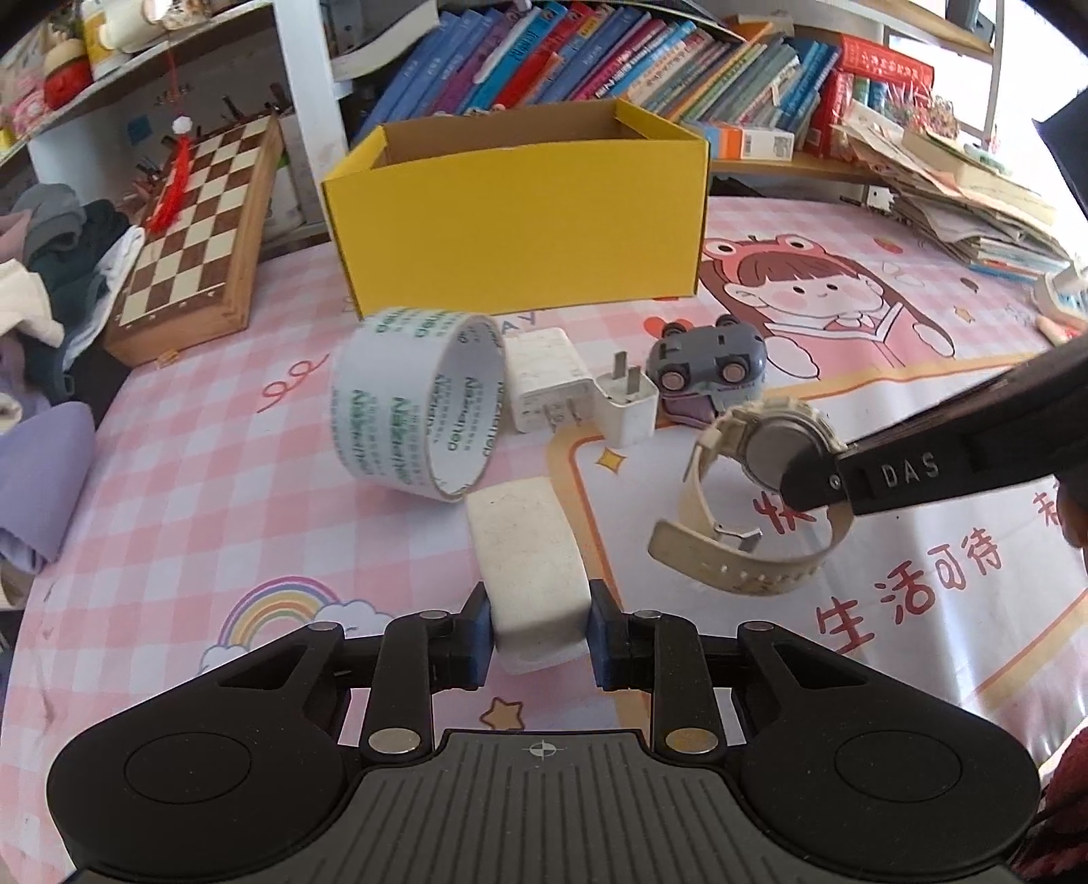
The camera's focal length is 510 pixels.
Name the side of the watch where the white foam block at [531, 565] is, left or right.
left
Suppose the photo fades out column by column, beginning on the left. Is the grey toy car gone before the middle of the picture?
no
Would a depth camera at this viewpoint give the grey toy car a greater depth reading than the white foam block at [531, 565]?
yes
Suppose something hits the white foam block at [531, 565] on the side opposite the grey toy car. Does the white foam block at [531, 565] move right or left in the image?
right
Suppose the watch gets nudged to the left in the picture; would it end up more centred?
yes
